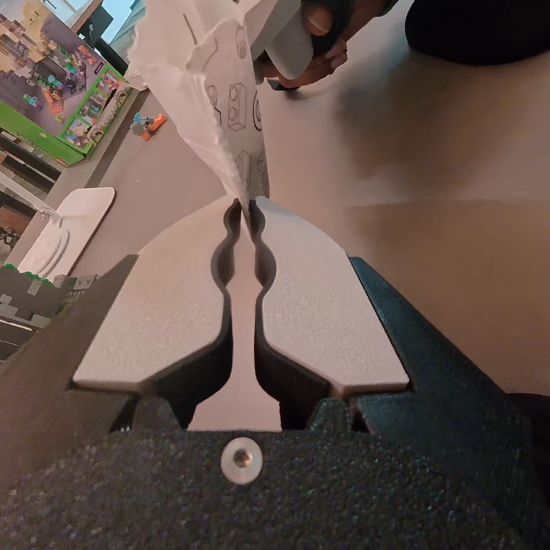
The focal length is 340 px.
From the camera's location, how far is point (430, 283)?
18.3cm

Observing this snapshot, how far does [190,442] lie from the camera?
0.05m

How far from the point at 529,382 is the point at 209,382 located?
0.449 feet

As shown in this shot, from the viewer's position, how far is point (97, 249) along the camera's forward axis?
1.267 ft

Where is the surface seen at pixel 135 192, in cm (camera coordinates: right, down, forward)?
(-17.5, -10.5, 40.2)

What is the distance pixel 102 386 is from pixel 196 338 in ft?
0.06

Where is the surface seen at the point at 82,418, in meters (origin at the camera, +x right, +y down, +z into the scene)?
(-0.033, 0.023, 0.059)

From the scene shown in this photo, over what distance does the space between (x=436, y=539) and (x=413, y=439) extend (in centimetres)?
1.4

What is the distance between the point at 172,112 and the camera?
0.10m

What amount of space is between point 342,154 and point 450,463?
0.23 metres

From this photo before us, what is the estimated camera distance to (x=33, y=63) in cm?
47.4

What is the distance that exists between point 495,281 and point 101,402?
17.1 centimetres

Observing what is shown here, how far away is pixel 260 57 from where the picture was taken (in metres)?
0.19

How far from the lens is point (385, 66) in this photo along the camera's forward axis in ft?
0.87

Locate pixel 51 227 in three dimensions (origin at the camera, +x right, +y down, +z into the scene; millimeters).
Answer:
(-333, -73, 477)

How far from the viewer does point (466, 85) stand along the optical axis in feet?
0.71

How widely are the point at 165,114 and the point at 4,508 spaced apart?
0.50 m

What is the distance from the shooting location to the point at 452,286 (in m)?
0.18
